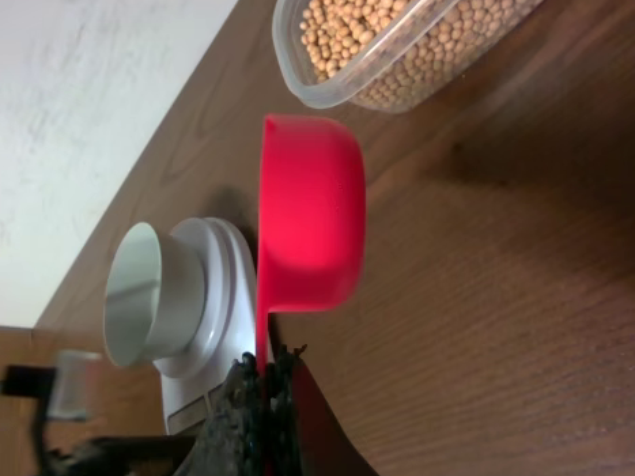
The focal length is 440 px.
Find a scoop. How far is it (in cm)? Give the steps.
Location: (312, 174)
Edges: (258, 242), (363, 245)
Size in pixels = sqrt((363 - 258)**2 + (245 - 242)**2) = 105 px
Real size ~ 2.4 cm
Distance from the camera = focal length * real size / size in pixels = 440 * 2.4 / 105 = 10.1 cm
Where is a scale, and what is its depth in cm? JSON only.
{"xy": [195, 370], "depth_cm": 37.1}
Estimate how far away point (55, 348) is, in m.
0.868
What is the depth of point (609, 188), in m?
0.182
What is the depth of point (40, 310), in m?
1.023
